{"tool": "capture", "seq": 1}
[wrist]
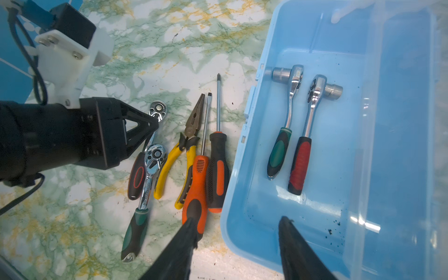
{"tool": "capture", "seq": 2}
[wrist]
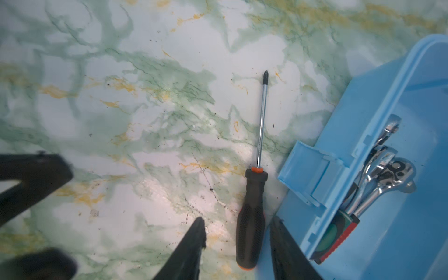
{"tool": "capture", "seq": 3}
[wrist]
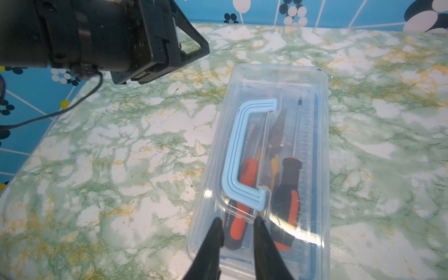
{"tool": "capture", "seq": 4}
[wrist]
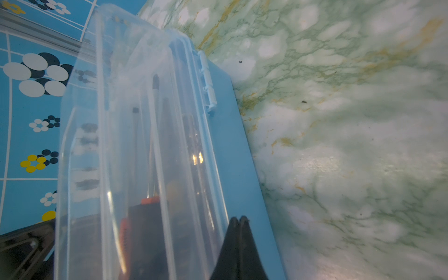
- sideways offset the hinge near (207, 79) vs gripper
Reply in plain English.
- In the left-right direction, the hinge near (207, 79) is displaced from the claw by 2.1 centimeters left.
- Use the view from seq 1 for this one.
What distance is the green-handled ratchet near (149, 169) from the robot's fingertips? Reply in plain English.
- From the fingertips, the distance to the green-handled ratchet near (149, 169) comes to 18.8 centimeters.
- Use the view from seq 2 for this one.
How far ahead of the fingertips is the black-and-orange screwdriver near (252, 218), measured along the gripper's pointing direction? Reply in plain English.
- The forward offset of the black-and-orange screwdriver near (252, 218) from the gripper's fingertips along the gripper's axis is 4.4 centimeters.
